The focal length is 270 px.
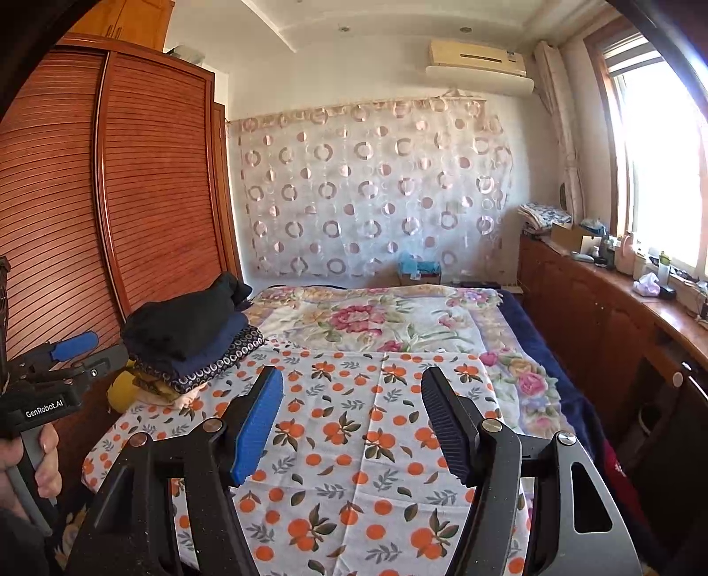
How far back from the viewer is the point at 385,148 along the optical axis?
183.0 centimetres

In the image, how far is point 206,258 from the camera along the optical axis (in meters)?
1.154

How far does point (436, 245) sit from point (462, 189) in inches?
19.23

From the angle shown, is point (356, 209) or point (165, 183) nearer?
point (165, 183)

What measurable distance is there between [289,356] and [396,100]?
206.4cm

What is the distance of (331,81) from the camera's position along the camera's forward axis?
1653 millimetres

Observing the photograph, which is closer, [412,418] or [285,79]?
[412,418]

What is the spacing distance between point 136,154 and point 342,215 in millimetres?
1586

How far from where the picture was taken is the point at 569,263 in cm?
127.8

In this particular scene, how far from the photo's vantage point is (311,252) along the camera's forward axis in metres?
2.205

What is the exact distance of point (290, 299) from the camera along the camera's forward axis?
139.0cm

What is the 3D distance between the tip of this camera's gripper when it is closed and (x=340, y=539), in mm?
184

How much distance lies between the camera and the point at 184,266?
3.287ft

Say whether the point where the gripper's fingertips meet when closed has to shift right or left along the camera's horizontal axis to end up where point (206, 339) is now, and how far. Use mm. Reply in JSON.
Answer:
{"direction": "left", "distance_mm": 241}

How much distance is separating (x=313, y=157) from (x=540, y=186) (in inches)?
73.09

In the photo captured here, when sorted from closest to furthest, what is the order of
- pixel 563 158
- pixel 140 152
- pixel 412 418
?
pixel 412 418 < pixel 140 152 < pixel 563 158

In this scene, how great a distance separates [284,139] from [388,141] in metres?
0.809

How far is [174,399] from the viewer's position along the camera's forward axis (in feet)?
1.174

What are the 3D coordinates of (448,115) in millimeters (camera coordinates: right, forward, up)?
(743, 1660, 1418)

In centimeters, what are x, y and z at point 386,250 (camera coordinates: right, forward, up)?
(27.5, 213.1, 40.5)

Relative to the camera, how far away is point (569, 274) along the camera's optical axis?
128.3cm

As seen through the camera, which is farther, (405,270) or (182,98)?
(405,270)

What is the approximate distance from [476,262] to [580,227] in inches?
35.68

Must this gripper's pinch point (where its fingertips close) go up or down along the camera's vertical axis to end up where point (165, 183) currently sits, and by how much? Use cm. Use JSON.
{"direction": "up", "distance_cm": 49.9}

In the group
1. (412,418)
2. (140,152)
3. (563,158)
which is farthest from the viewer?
(563,158)

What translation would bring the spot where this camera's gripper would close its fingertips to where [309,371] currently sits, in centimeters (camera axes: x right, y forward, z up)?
(-6.9, 30.4, -7.6)

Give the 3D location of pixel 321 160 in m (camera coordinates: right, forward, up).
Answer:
(-0.228, 1.915, 1.083)
